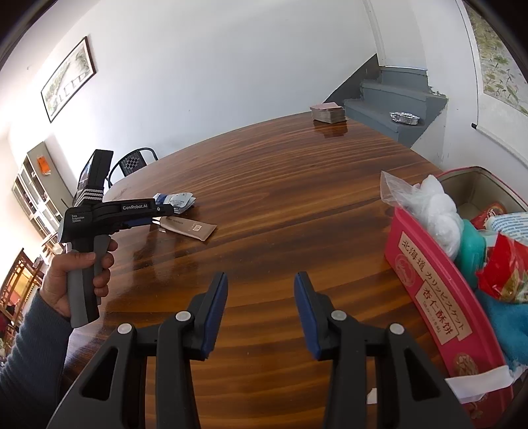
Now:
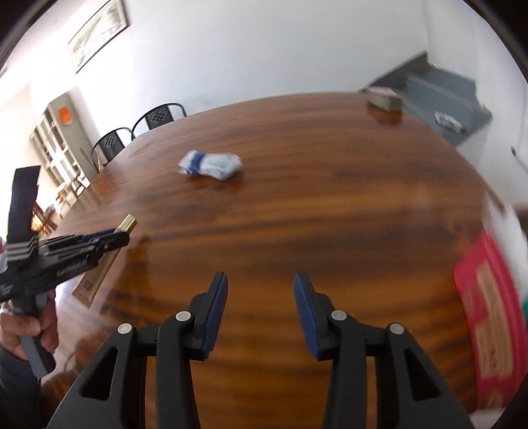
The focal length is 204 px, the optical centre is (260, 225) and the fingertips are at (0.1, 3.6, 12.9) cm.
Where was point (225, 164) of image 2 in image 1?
[181, 201]
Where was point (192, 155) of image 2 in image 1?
[157, 198]
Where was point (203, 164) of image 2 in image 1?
[165, 203]
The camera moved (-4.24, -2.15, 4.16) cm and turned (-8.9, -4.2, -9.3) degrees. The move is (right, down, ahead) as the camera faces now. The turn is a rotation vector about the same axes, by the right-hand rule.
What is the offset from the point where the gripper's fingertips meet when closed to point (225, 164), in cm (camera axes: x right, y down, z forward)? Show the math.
In image 1: (181, 201)
Lens distortion: too large to triangulate
Depth: about 25.8 cm
Right of the camera: about -4.5 cm
Down from the camera: about -8.0 cm
From the fingertips = (right, down, depth) - fingertips = (-4.5, -8.0, 25.8) - (0.1, 3.6, 12.9) = (-4.6, -11.6, 12.9) cm
Between the fingers? no
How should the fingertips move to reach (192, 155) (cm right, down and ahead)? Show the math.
In image 1: (157, 198)
Lens distortion: too large to triangulate
Depth: about 29.5 cm
Right of the camera: about -10.7 cm
Down from the camera: about -10.9 cm
From the fingertips = (right, down, depth) - fingertips = (-10.7, -10.9, 29.5) - (0.1, 3.6, 12.9) = (-10.8, -14.5, 16.6) cm
Between the fingers? no
